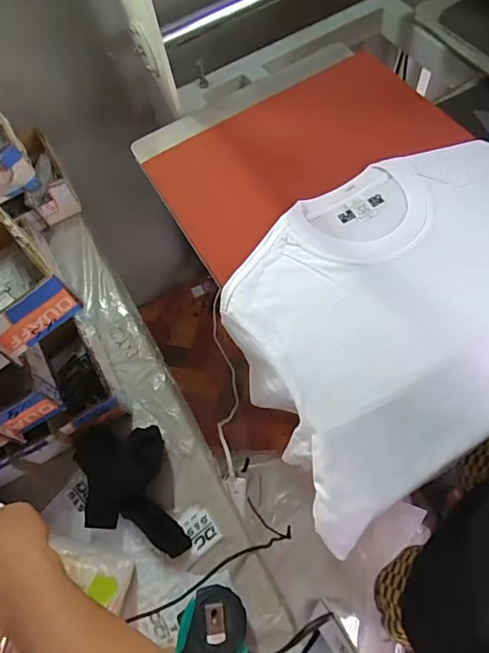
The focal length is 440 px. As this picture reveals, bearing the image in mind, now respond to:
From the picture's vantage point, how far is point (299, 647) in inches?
19.87

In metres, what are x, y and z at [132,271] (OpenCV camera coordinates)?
(-0.328, -0.164, 1.284)

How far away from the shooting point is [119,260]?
1241 millimetres

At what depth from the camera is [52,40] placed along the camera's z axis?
2.429ft

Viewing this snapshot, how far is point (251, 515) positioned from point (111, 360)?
1.364 ft

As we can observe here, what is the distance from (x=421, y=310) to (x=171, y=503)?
38.2cm

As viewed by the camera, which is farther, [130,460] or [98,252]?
[98,252]

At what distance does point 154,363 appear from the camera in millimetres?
645

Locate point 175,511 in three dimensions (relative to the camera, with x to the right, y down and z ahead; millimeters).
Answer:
(-85, 226, 561)

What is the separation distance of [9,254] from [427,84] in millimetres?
940

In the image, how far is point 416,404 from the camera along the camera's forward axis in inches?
18.35

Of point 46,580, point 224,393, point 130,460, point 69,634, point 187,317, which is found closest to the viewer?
point 69,634

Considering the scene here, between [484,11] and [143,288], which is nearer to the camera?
[484,11]

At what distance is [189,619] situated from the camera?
47.9 cm

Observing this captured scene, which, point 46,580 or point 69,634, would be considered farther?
point 46,580

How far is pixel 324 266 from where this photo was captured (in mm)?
527

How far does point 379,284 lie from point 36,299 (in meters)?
0.377

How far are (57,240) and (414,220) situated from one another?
56.7 cm

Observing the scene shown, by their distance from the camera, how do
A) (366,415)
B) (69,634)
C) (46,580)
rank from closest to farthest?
(69,634)
(46,580)
(366,415)

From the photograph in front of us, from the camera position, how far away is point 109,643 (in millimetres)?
305

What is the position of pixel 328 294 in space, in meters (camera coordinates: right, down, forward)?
(0.098, -0.039, 0.517)

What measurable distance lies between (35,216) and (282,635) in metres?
0.673

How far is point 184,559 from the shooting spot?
0.540 metres
